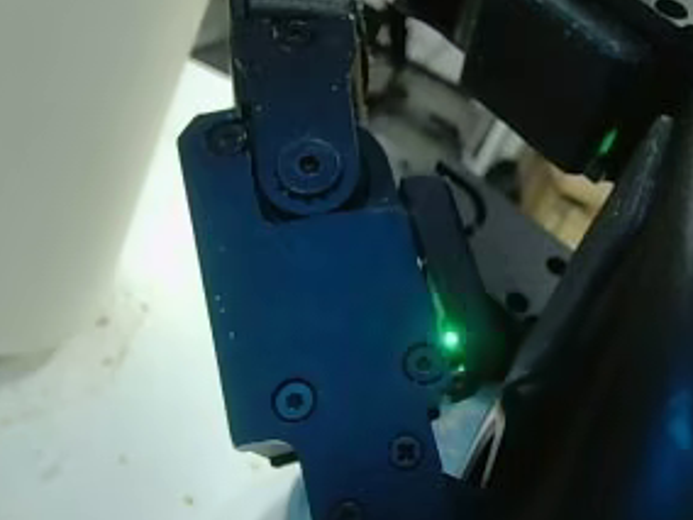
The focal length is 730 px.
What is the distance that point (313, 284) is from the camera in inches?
2.96

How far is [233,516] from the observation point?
22.6cm

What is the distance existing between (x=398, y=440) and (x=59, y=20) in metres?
0.17

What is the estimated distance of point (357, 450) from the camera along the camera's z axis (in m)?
0.07

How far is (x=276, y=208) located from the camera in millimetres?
77

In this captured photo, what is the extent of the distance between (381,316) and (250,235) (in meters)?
0.02

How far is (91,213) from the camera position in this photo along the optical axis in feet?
0.76

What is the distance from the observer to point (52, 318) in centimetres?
24.3

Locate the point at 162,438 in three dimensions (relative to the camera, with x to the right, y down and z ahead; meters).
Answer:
(-0.056, 0.056, 0.245)

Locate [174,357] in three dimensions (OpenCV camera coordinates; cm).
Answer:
(-6.1, 3.5, 28.2)

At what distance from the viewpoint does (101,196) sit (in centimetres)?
23.2

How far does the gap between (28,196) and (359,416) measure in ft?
0.56

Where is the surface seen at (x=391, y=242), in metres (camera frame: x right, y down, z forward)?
(0.005, -0.002, 0.075)

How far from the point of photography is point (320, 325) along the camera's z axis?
0.245ft

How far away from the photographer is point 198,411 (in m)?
0.26
